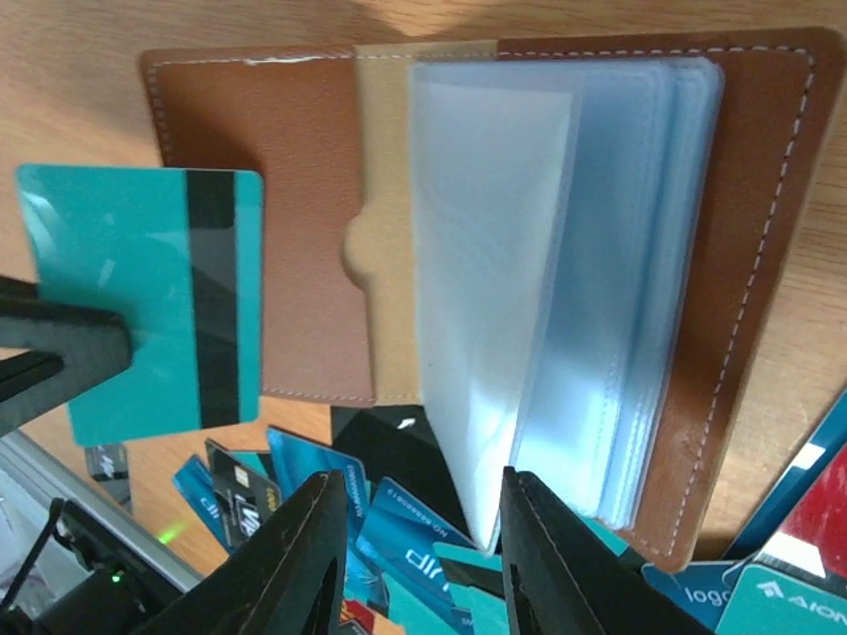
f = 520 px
If a horizontal line swept down the image from its top edge, which would it touch first, the red VIP card at pixel column 807, row 548 or the blue card at pixel column 156, row 245?
the blue card
Were the wrist camera rolled upside down about its lens axis, would the blue card at pixel column 156, row 245 show up to the right or left of the red VIP card at pixel column 807, row 548?
right
After the wrist spins the camera 180 degrees about its viewing axis, where does the black card at pixel column 248, row 496 appear, right or left?
right
To push the teal card at pixel column 772, row 602 away from the gripper, which side of it should your hand go on, right or left, as seen from the camera?
left
A shout from the camera bounces off each object. Which of the blue card at pixel column 156, row 245 or the black card at pixel column 248, row 496 sends its echo back quicker?
the blue card
If the robot finishes with the black card at pixel column 248, row 496 and moves on to the red VIP card at pixel column 807, row 548, is its sideways motion in the image to the right or left?
right
